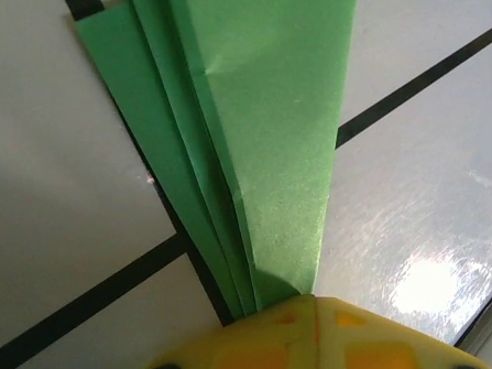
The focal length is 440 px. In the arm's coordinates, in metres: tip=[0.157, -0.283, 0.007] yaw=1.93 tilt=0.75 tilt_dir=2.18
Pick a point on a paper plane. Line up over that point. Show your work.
Paper plane: pixel (261, 58)
Where the gripper would land: (305, 316)
Gap right in the image ≈ -0.012 m
Gap up in the image ≈ 0.055 m
Image right, in the arm's axes = (cos(yaw), sin(yaw)) = (cos(1.93), sin(1.93)) = (-0.352, 0.936)
Image up, in the arm's axes = (-sin(yaw), cos(yaw)) = (-0.936, -0.352)
Move = gap right × image right + gap up × image up = -0.012 × (-0.352, 0.936) + 0.055 × (-0.936, -0.352) = (-0.047, -0.031) m
Target = tip + move = (0.157, -0.283) + (-0.047, -0.031) = (0.110, -0.314) m
Distance to move = √((-0.047)² + (-0.031)²) = 0.056 m
Already lined up (within 0.02 m)? 0.056 ≥ 0.02, so no
